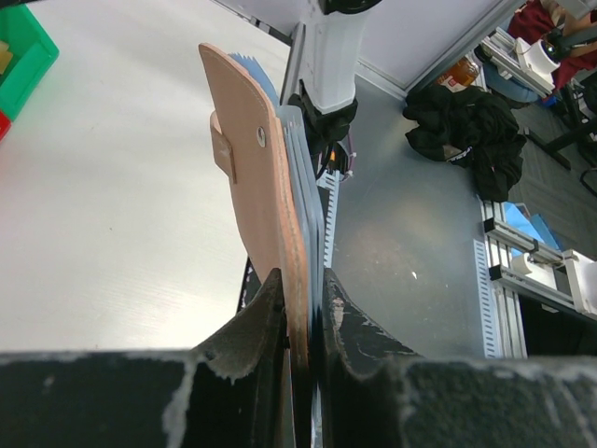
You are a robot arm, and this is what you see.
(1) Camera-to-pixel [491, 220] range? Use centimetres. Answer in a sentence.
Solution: In camera coordinates, pixel [491, 220] has a depth of 85.7 cm.
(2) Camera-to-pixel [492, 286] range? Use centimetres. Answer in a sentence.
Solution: In camera coordinates, pixel [492, 286] has a depth of 79.9 cm.
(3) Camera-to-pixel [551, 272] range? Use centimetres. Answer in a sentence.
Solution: In camera coordinates, pixel [551, 272] has a depth of 93.3 cm.
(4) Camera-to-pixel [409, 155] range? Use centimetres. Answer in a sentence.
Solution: In camera coordinates, pixel [409, 155] has a depth of 83.5 cm.
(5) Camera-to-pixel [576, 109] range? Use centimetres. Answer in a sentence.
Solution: In camera coordinates, pixel [576, 109] has a depth of 383.9 cm.
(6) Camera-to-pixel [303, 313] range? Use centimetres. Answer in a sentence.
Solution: In camera coordinates, pixel [303, 313] has a depth of 10.6 cm.
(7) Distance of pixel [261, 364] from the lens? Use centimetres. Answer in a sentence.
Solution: Relative to the camera, pixel [261, 364] sits at a depth of 6.9 cm.
